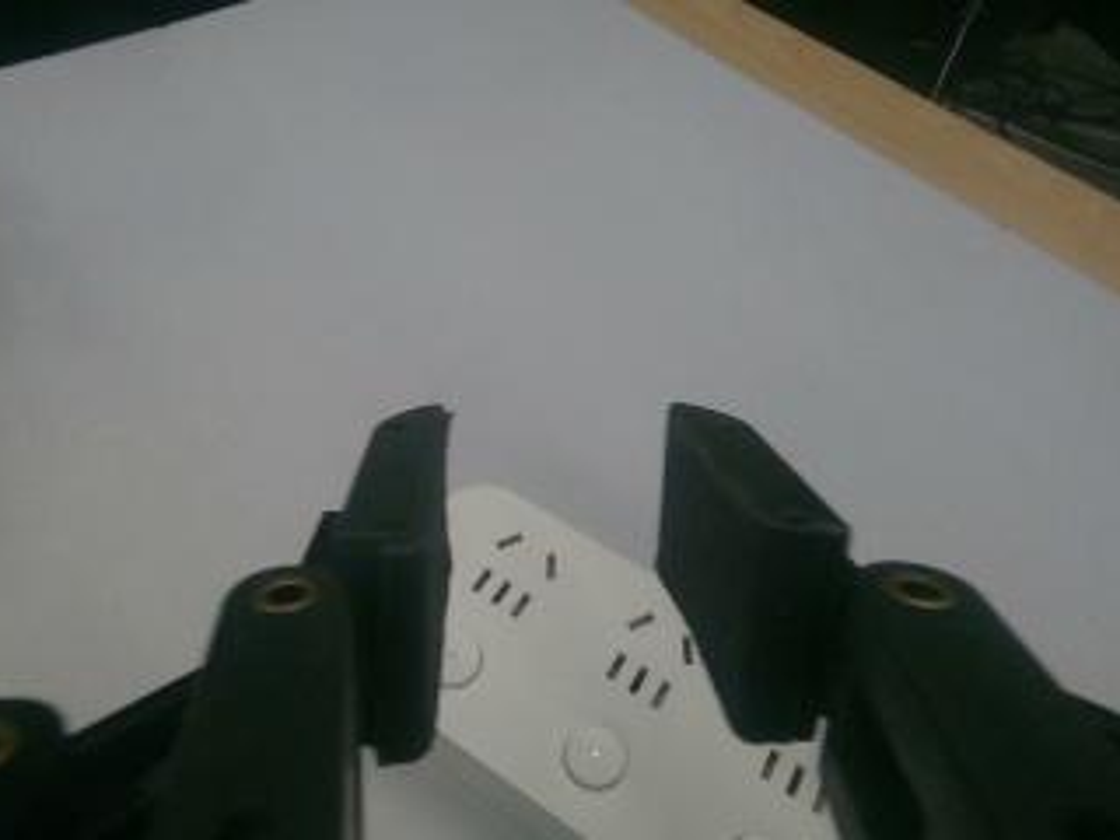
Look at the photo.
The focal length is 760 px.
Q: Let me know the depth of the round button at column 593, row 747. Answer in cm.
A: 18.3 cm.
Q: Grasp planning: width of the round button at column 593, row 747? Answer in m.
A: 0.014 m.
